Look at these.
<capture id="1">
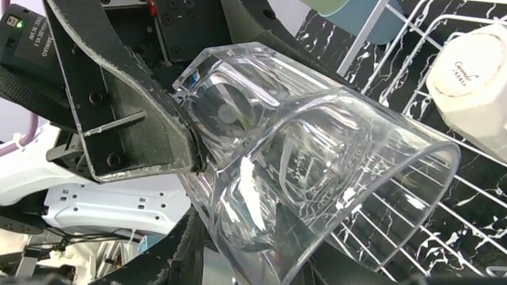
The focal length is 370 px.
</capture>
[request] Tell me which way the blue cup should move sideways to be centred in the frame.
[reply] left
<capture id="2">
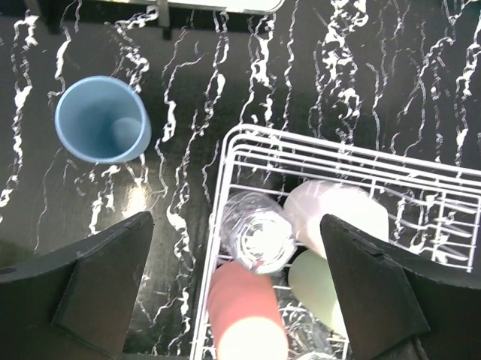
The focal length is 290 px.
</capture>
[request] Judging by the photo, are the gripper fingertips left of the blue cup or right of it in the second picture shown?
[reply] right
